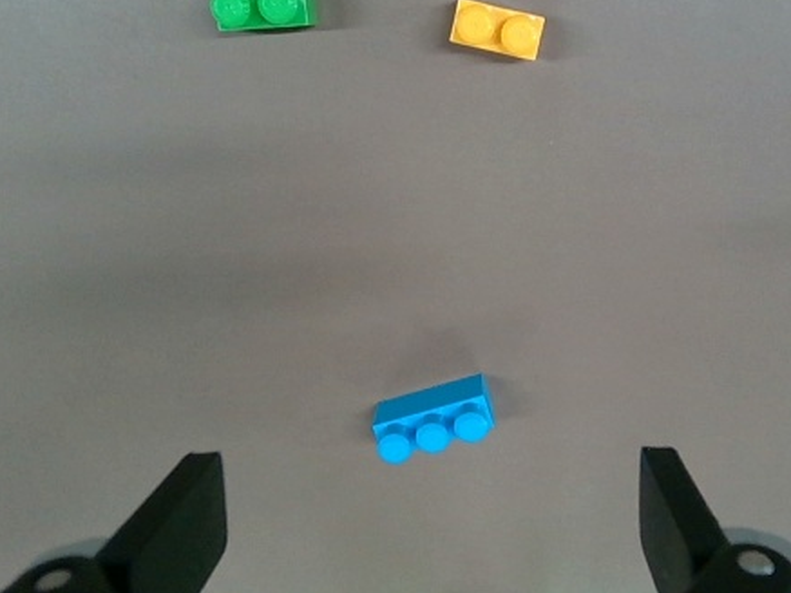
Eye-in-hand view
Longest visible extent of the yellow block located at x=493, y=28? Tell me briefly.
It measures roughly 2.3 inches.
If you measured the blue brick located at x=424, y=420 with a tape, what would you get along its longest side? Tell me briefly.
My estimate is 3.8 inches.
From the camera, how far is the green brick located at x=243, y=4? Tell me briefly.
Around 18.4 inches.
